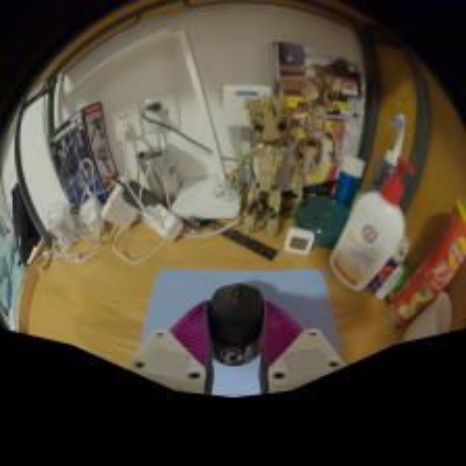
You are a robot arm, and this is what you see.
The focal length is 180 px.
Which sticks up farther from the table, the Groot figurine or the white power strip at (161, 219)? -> Groot figurine
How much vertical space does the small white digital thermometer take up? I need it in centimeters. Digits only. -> 4.1
